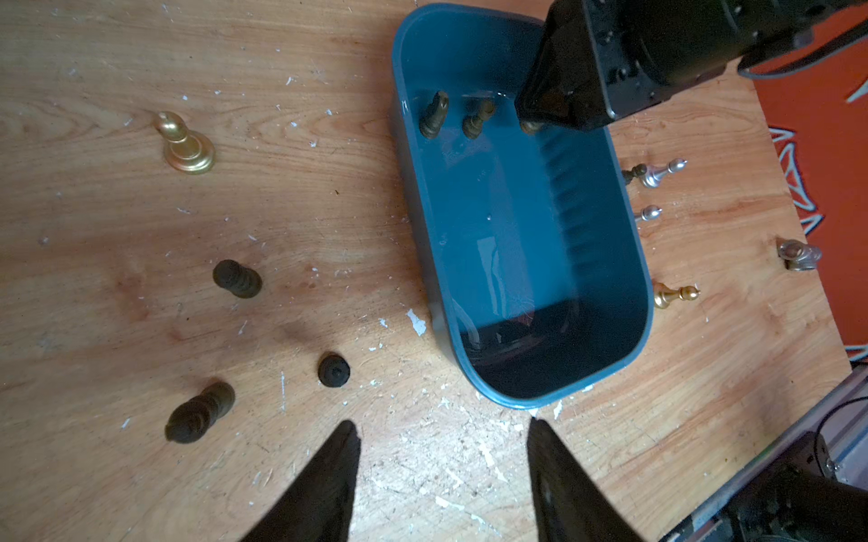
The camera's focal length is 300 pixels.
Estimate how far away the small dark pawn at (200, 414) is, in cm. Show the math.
True size ≈ 1.5 cm
Opposite edges: (188, 401), (210, 425)
Apparent size = √((210 - 188)² + (425 - 401)²) = 33 px
Distance = focal length · true size / apparent size = 300 · 1.5 / 33 = 13.6 cm
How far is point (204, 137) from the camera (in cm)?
18.5
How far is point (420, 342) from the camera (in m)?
0.221
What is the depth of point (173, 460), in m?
0.163
